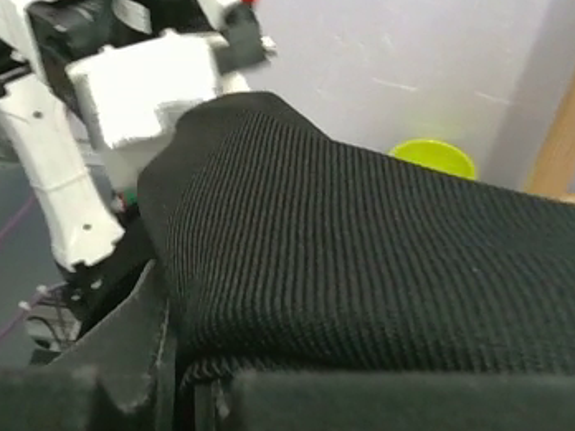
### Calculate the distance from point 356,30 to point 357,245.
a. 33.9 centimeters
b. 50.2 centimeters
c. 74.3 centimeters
c

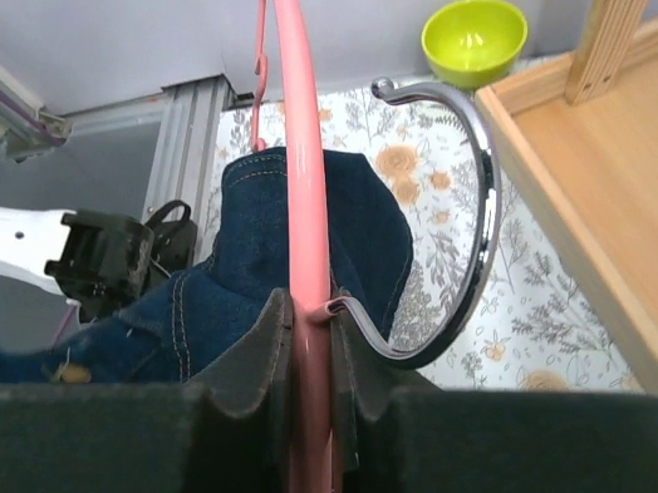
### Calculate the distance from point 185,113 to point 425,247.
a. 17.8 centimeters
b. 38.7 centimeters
b

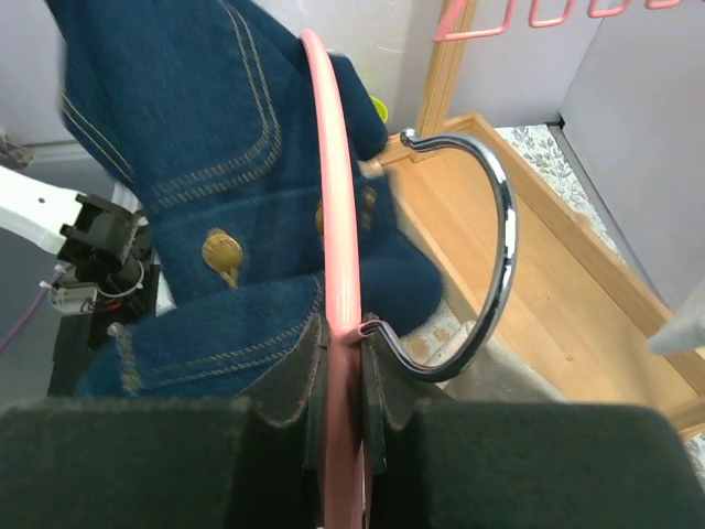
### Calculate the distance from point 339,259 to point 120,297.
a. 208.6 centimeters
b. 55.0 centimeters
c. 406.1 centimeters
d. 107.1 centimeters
b

